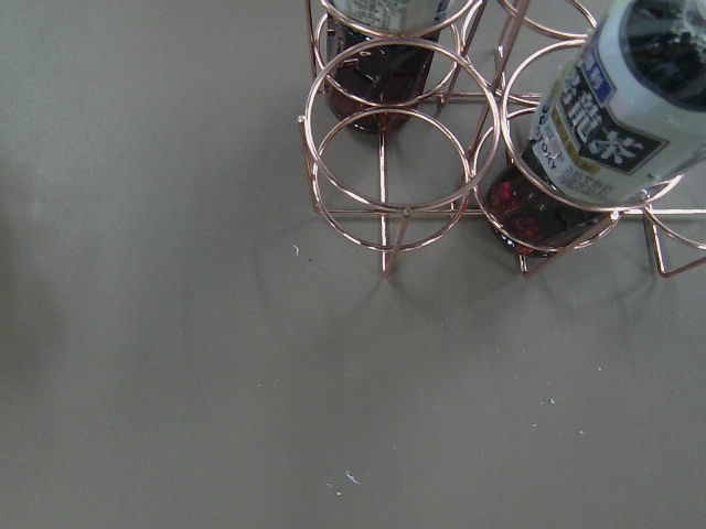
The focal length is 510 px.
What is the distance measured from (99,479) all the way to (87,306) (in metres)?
0.103

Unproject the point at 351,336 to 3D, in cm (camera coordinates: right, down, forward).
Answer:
(-0.1, 4.3, 31.9)

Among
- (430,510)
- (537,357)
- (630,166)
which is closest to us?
(630,166)

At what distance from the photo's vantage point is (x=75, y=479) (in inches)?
11.60

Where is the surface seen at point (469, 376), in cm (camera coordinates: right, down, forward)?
(7.1, 6.6, 31.3)

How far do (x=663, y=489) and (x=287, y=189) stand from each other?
0.963 feet

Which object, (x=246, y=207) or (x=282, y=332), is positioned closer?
(x=282, y=332)

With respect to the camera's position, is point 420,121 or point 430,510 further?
point 420,121

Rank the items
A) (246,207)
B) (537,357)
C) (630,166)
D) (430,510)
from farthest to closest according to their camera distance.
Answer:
(246,207)
(537,357)
(430,510)
(630,166)

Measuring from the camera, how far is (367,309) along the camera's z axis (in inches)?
12.74

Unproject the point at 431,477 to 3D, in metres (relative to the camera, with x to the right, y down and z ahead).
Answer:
(0.045, 0.122, 0.297)

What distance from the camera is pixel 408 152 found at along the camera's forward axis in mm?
353

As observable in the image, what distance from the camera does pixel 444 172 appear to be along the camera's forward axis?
35.0cm

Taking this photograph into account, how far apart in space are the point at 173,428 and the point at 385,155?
220 mm

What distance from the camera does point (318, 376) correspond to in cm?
31.2

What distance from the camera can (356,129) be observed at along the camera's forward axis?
1.172 ft

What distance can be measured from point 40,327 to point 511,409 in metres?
0.293

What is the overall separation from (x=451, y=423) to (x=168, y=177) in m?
0.242

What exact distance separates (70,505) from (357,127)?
29.3cm

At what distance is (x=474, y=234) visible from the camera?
1.108ft

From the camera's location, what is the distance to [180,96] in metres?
0.361

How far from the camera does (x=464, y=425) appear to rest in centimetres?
30.5

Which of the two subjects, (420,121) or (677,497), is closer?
(677,497)
